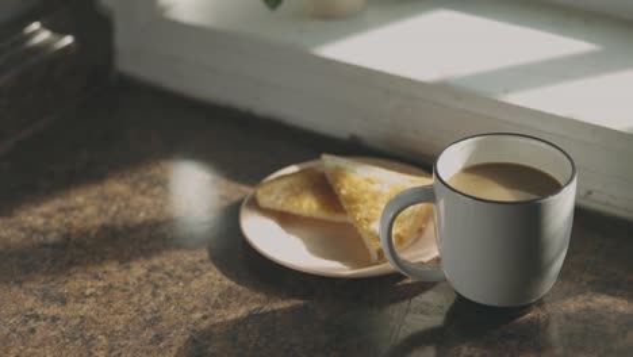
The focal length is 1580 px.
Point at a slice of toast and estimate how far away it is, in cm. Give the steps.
Position in the image: (373, 199)
Edges: (323, 154), (417, 237)
Apparent size = sqrt((417 - 323)^2 + (237 - 154)^2) = 125 px
Actual size: about 8.6 cm
Depth = focal length * actual size / apparent size = 1580 * 8.6 / 125 = 108.7 cm
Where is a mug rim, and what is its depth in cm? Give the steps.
Position in the image: (502, 202)
Edges: (433, 167), (575, 171)
Apparent size = sqrt((575 - 433)^2 + (171 - 167)^2) = 142 px
Actual size: about 8.8 cm
Depth = focal length * actual size / apparent size = 1580 * 8.8 / 142 = 97.9 cm
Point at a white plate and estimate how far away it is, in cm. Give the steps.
Position in the image: (322, 237)
Edges: (241, 227), (436, 248)
Apparent size = sqrt((436 - 241)^2 + (248 - 227)^2) = 196 px
Actual size: about 13.5 cm
Depth = focal length * actual size / apparent size = 1580 * 13.5 / 196 = 108.8 cm
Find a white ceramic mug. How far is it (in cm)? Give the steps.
Position in the image: (493, 226)
Edges: (399, 269), (575, 183)
Apparent size = sqrt((575 - 399)^2 + (269 - 183)^2) = 196 px
Actual size: about 12.3 cm
Depth = focal length * actual size / apparent size = 1580 * 12.3 / 196 = 99.2 cm
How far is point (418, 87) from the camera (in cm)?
114.2
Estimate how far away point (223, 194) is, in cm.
115.9
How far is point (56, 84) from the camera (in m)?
1.241
